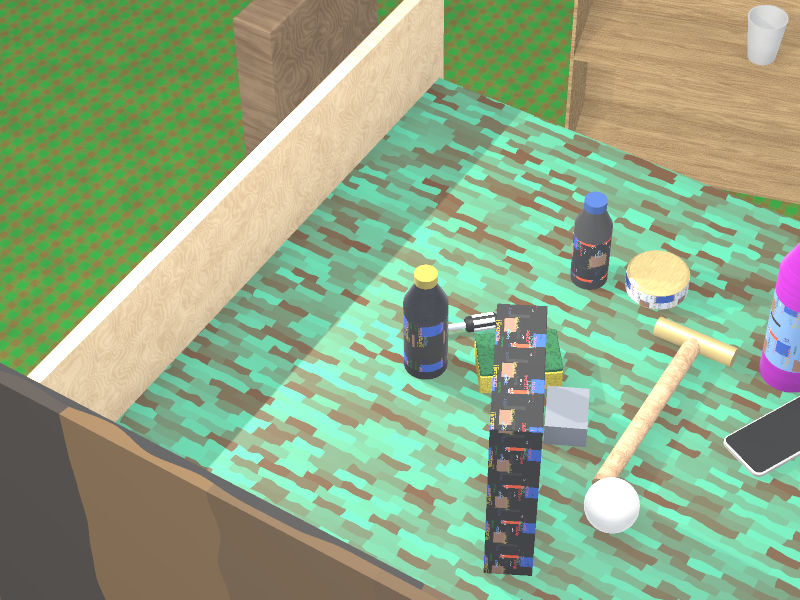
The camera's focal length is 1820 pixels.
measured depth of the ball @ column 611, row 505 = 7.0 feet
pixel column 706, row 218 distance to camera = 8.4 feet
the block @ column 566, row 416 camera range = 7.4 feet
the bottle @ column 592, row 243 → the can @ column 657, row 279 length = 0.3 feet
